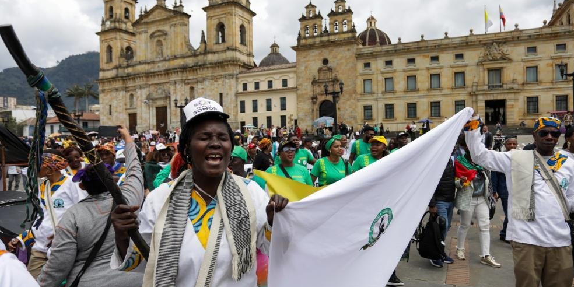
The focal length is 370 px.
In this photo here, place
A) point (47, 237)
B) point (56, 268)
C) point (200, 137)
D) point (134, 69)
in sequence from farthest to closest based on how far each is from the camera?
point (134, 69) > point (47, 237) > point (56, 268) > point (200, 137)

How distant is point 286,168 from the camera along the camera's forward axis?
220 inches

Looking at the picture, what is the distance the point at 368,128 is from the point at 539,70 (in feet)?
119

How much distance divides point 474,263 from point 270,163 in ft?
13.2

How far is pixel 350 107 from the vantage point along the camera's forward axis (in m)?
41.9

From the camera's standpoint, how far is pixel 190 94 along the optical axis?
52.3 meters

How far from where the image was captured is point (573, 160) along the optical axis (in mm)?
3396

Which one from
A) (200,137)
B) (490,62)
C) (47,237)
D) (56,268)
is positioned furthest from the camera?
(490,62)

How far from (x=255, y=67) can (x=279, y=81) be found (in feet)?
23.6

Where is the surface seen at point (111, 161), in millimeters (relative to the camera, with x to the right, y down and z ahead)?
(-2392, 254, 5248)

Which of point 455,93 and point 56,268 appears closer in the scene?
point 56,268

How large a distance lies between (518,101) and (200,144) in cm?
4130

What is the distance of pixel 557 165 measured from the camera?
3378 millimetres

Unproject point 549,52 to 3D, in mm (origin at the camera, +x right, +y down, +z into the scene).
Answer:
(25513, -8839, 34512)

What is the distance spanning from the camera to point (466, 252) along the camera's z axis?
621 cm

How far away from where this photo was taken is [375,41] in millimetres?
50139

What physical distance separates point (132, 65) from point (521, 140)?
173 feet

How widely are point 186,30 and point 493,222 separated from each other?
52746mm

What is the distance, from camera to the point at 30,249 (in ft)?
13.7

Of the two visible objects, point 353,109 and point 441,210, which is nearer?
point 441,210

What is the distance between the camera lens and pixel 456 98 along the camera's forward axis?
3790 cm

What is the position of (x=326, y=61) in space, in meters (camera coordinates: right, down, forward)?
(4.59, -9.45, 42.64)

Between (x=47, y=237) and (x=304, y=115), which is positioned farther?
(x=304, y=115)
